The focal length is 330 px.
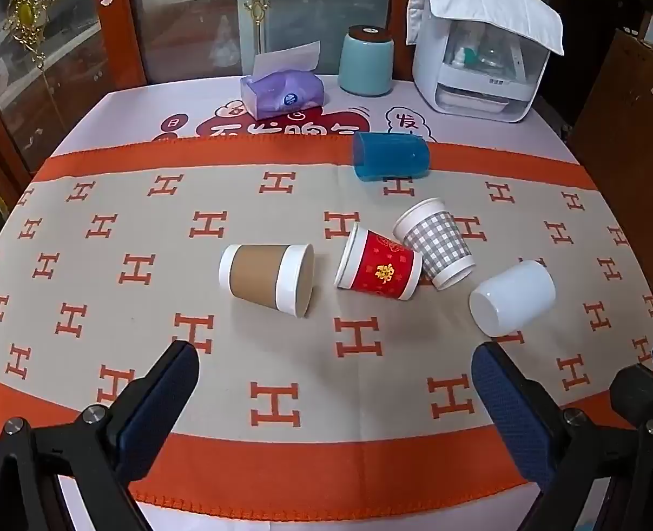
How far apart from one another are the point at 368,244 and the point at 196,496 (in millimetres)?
293

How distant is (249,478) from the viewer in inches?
9.79

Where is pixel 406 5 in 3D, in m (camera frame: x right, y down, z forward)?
(0.171, -0.555, 0.538)

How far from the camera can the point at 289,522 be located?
227 millimetres

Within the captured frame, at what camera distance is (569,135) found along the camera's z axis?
1751mm

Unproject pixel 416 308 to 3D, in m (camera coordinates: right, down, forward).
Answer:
(0.098, 0.048, 0.354)

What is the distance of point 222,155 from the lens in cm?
48.7

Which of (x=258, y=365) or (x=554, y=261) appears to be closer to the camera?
(x=258, y=365)

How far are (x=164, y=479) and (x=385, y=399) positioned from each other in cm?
22.8

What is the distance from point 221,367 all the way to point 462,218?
0.359m

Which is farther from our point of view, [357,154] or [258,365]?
[357,154]

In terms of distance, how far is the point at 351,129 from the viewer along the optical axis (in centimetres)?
54.4

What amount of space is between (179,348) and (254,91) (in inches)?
20.76

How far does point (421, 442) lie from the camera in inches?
10.75

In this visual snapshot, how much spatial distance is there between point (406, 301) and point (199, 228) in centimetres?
26.7

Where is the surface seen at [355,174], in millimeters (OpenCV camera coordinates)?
(42, -132, 472)

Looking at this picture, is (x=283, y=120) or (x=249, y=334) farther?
(x=283, y=120)

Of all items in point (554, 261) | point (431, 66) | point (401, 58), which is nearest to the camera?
point (554, 261)

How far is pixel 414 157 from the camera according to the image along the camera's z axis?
1.431ft

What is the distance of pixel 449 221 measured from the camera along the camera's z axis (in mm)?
345

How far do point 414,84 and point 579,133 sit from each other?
72.45 inches

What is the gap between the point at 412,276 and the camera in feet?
1.049

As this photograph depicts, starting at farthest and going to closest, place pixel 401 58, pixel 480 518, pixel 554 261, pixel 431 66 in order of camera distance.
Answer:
pixel 401 58 > pixel 431 66 > pixel 554 261 > pixel 480 518
